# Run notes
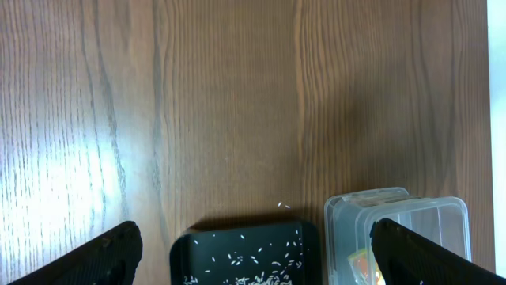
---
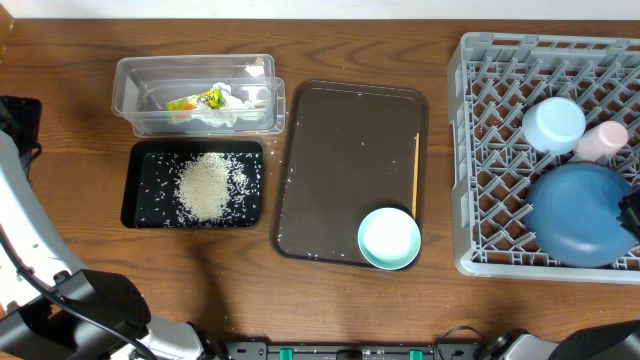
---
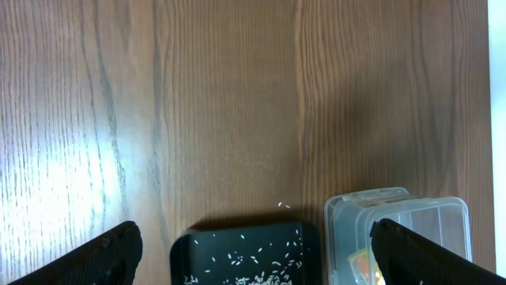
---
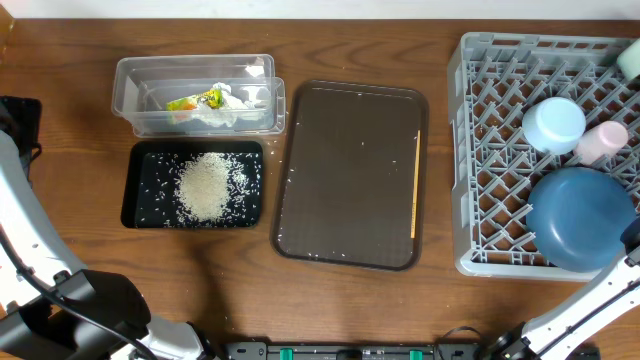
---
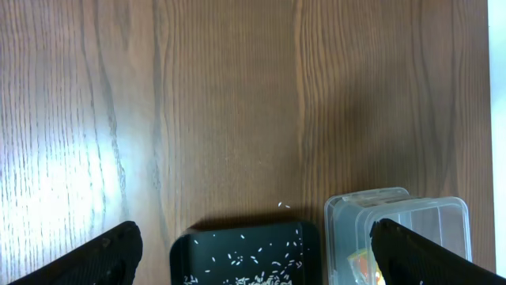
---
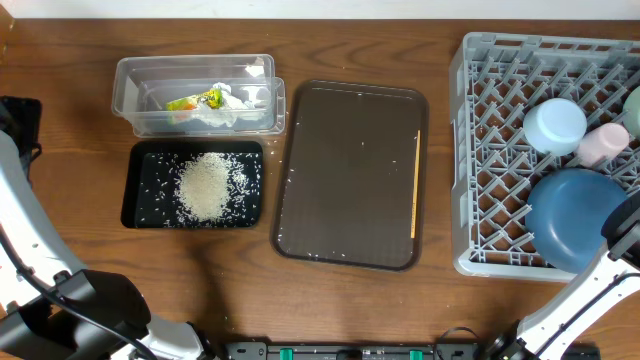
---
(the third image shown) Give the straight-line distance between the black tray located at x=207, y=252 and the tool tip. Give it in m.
0.276
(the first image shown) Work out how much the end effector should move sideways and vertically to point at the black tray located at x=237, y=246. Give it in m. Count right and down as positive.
-0.023, 0.207
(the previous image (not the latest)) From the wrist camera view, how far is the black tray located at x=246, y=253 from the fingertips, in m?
0.281
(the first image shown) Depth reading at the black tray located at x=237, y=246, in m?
0.348
